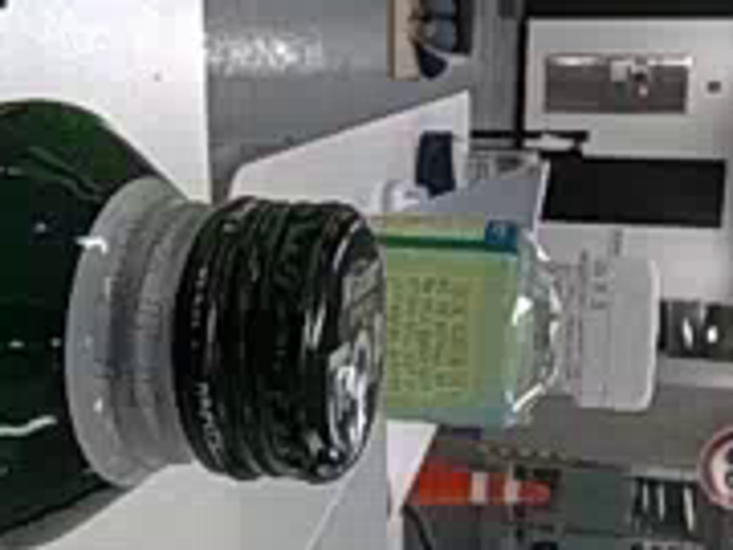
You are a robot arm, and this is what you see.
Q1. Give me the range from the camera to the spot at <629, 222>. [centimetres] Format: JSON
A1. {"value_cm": 1032.0}

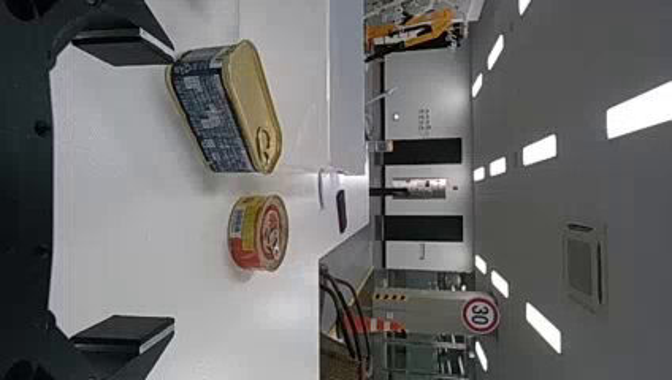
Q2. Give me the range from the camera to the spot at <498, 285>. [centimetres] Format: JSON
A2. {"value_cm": 706.7}

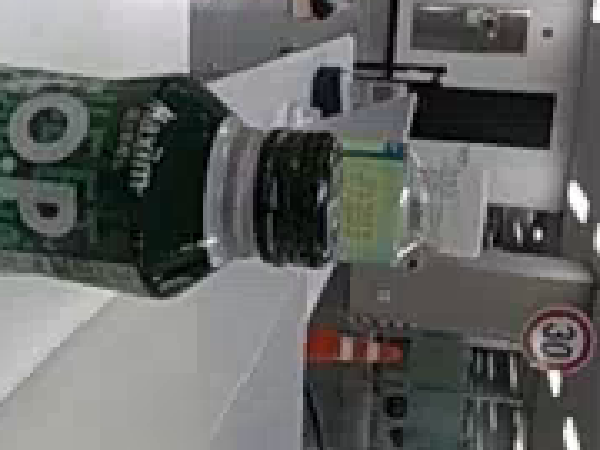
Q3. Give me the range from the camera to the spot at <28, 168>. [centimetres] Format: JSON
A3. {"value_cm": 18.0}

